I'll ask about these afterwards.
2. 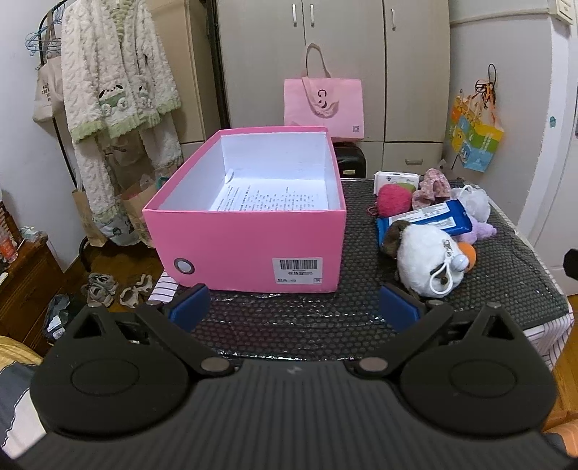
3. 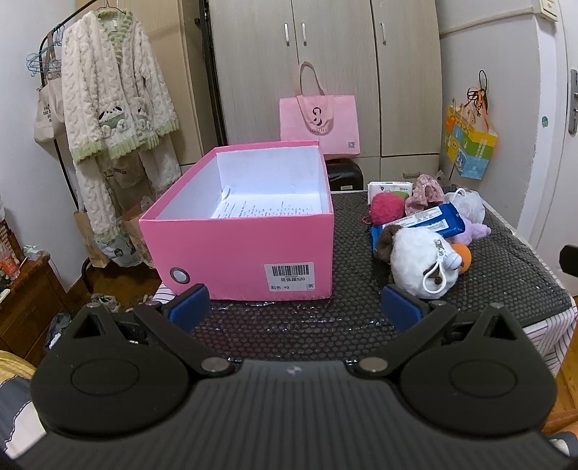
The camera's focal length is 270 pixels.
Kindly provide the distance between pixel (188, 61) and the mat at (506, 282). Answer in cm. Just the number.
141.3
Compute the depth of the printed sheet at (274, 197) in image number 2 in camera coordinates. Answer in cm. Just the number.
47.8
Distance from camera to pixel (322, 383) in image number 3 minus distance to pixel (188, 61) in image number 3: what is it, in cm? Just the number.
-101.7
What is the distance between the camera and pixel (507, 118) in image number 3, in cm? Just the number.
65.9
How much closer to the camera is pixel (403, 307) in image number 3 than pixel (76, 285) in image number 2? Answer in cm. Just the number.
102.2
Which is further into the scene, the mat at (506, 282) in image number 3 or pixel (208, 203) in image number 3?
pixel (208, 203) in image number 3
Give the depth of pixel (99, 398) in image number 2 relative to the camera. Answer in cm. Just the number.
3.8
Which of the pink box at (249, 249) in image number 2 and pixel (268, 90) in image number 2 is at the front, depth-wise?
pink box at (249, 249) in image number 2
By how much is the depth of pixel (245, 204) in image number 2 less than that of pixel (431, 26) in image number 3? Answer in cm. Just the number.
43.8
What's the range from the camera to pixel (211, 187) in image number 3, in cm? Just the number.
48.4
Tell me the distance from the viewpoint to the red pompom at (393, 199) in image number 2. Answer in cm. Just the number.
39.2
